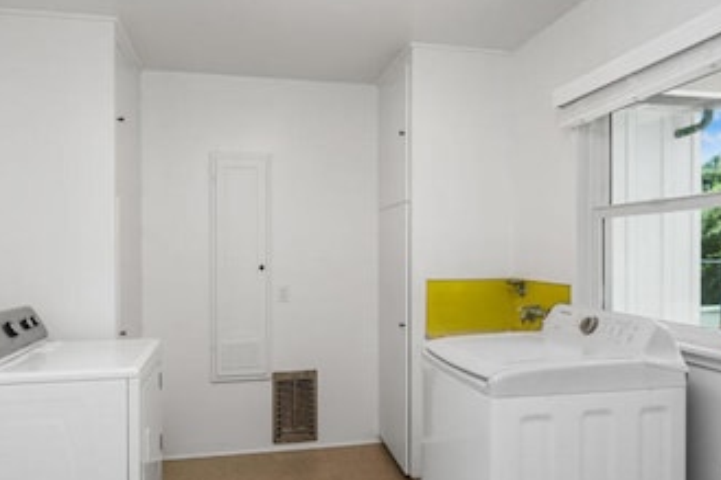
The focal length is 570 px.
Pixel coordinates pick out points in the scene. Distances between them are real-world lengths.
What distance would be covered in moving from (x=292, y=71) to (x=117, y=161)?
1290mm

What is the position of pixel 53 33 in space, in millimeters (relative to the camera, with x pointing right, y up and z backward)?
(-1472, 983, -2778)

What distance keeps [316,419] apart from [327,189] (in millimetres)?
1548

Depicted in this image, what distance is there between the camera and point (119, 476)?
199cm

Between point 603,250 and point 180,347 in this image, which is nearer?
point 603,250

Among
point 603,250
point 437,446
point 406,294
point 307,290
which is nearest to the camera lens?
point 437,446

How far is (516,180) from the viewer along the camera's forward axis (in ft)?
10.6

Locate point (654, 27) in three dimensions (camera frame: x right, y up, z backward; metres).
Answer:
(1.10, 0.79, -2.17)

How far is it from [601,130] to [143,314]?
2.84 meters

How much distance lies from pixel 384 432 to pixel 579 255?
182 cm

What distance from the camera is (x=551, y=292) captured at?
285 cm

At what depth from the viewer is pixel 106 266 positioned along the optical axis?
279 centimetres

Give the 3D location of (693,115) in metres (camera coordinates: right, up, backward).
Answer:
(1.21, 0.45, -2.08)

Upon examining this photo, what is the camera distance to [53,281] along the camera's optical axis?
2738 mm

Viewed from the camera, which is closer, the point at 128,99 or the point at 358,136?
the point at 128,99

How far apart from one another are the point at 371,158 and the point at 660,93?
6.86 feet

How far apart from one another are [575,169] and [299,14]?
1.51 metres

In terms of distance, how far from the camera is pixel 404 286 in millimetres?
3259

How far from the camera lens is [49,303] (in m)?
2.73

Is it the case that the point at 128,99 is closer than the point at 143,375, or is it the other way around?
the point at 143,375

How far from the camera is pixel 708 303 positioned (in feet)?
6.58

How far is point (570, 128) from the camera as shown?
2.64 metres

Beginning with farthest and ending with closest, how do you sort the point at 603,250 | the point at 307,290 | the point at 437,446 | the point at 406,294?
1. the point at 307,290
2. the point at 406,294
3. the point at 603,250
4. the point at 437,446
